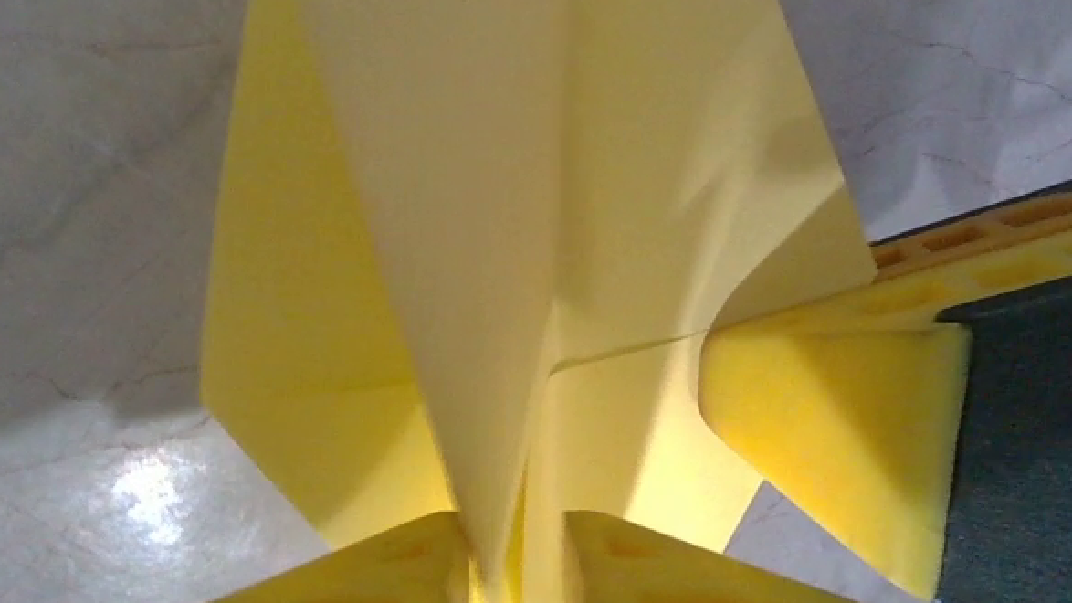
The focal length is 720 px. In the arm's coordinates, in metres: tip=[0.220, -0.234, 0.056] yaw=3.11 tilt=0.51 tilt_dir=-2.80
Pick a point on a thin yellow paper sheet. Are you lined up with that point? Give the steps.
Thin yellow paper sheet: pixel (530, 152)
Where the gripper would land: (502, 533)
Offset right in the picture ~ 0.012 m
Offset up in the picture ~ 0.048 m
Picture right, in the arm's axes = (cos(yaw), sin(yaw)) = (cos(3.11), sin(3.11)) = (-1.000, 0.032)
Picture up, in the arm's axes = (-sin(yaw), cos(yaw)) = (-0.032, -1.000)
Move = offset right * picture right + offset up * picture up = 0.012 * (-1.000, 0.032) + 0.048 * (-0.032, -1.000) = (-0.014, -0.048) m
Goal = tip + move = (0.220, -0.234) + (-0.014, -0.048) = (0.206, -0.282) m
Length of the move = sqrt((-0.014)**2 + (-0.048)**2) = 0.050 m
Lined up (within 0.02 m)? 0.050 >= 0.02, so no
